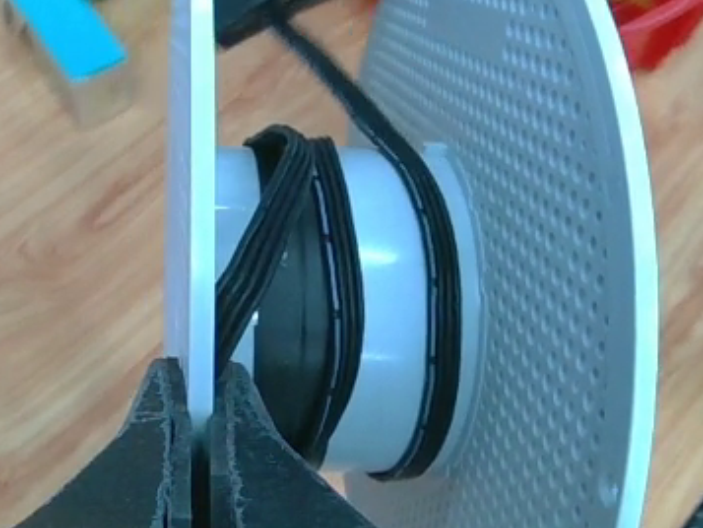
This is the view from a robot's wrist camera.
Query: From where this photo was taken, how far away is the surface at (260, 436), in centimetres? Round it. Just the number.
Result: 11
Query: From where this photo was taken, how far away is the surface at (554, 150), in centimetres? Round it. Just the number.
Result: 15
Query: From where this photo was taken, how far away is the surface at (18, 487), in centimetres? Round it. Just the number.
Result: 43
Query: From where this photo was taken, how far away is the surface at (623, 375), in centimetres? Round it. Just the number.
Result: 13
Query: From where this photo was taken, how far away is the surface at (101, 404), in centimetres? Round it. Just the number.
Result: 46
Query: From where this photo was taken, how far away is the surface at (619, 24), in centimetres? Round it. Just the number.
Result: 61
